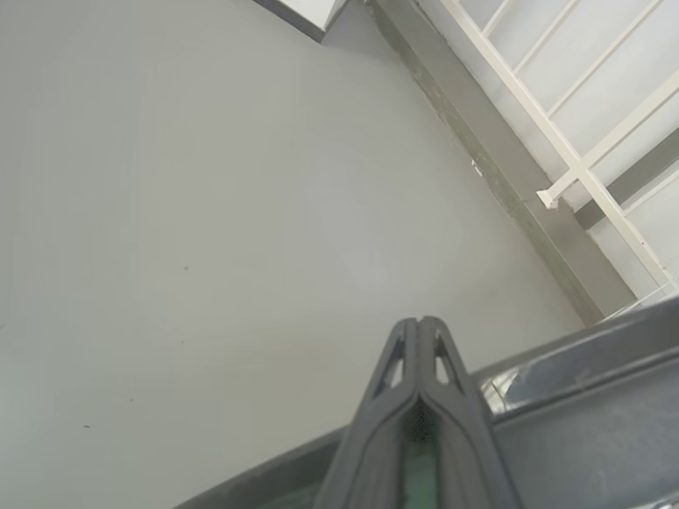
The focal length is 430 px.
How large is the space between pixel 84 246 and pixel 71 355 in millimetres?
182

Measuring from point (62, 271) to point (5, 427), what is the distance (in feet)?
0.761

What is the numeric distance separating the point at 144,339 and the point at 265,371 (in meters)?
0.195

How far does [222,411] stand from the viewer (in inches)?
27.42

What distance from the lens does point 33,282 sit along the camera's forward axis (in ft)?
2.243

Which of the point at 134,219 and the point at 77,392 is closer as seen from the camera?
the point at 77,392

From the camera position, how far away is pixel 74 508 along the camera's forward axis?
55.3 centimetres

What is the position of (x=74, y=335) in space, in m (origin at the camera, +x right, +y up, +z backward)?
(-0.372, -0.117, -0.668)

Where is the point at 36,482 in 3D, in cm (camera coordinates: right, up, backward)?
(-36.4, -27.6, -55.3)

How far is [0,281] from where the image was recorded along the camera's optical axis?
66.3 cm

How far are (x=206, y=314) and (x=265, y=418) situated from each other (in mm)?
207

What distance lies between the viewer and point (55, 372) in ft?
2.069

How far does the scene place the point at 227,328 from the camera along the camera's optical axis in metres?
0.783

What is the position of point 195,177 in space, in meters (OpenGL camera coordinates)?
(-0.280, 0.151, -0.938)

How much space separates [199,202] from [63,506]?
54.4 cm

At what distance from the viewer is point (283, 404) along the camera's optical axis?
74.8cm

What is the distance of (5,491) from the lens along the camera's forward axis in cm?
53.6

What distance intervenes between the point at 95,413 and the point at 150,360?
0.100 m

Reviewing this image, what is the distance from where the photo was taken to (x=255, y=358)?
0.773 meters
